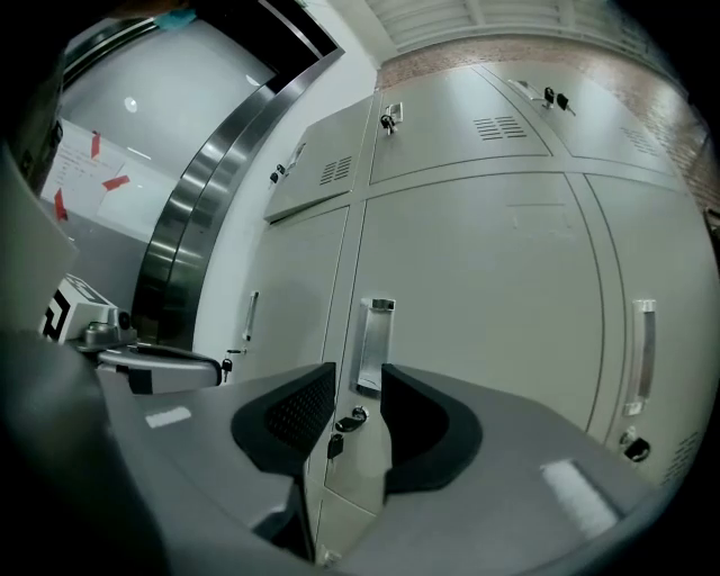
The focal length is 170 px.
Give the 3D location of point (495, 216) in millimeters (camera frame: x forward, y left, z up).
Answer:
(138, -137, 68)

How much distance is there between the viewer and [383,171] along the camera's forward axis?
0.781ft

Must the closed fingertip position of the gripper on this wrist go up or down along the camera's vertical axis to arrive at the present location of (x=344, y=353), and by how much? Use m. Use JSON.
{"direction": "down", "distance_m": 0.028}

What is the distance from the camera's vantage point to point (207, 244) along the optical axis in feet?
0.997

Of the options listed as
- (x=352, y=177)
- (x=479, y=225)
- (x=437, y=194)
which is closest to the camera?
(x=479, y=225)

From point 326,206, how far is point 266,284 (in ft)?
0.647

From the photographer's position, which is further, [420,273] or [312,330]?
[312,330]

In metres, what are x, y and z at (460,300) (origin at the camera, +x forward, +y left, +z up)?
(0.140, -0.091, -0.016)

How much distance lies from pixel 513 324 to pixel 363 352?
145 mm

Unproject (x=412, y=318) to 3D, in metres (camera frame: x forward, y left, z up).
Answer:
(0.160, -0.052, -0.034)

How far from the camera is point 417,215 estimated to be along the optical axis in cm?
18.6

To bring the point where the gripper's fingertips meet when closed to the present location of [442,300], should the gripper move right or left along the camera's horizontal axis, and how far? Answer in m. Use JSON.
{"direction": "right", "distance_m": 0.085}

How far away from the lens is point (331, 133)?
1.228 ft

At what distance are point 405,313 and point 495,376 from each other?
99mm

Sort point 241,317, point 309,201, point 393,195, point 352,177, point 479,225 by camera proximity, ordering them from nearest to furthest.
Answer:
1. point 479,225
2. point 393,195
3. point 352,177
4. point 309,201
5. point 241,317

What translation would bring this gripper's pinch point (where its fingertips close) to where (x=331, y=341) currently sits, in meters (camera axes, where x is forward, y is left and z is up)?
(0.096, 0.028, -0.019)

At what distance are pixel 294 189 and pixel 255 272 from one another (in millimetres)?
216

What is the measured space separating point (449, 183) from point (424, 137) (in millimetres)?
119

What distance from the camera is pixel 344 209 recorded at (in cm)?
25.8

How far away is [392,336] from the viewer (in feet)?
0.542

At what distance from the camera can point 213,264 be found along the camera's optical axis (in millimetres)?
320

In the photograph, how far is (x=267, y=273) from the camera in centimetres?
33.4

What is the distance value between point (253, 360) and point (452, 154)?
47.4 cm

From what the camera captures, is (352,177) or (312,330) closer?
(312,330)

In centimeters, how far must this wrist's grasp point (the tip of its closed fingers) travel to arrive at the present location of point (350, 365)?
8.3

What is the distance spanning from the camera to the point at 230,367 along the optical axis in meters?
0.271
